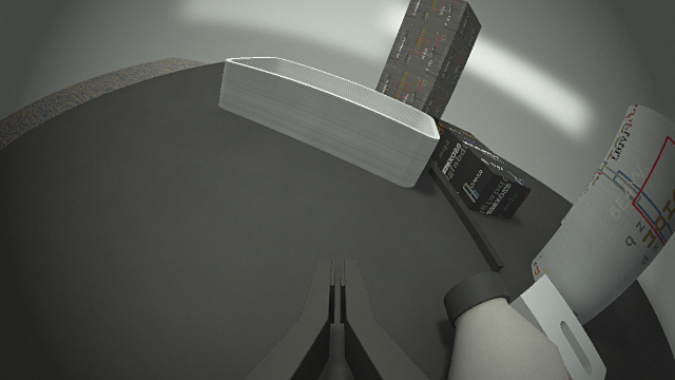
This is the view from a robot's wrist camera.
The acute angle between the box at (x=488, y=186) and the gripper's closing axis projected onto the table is 85°.
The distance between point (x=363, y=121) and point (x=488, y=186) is 13.7 cm.
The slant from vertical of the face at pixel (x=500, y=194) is 0°.
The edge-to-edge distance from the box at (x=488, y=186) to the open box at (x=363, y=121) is 2.8 cm.
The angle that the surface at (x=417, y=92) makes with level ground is 90°.
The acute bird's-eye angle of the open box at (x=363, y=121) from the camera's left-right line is 18°.
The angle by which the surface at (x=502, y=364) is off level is 53°.
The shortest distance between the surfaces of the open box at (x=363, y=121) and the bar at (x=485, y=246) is 1.6 cm.
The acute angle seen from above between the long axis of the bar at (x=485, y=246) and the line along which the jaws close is 83°.
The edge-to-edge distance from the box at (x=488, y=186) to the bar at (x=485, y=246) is 1.7 cm.
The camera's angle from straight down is 57°.
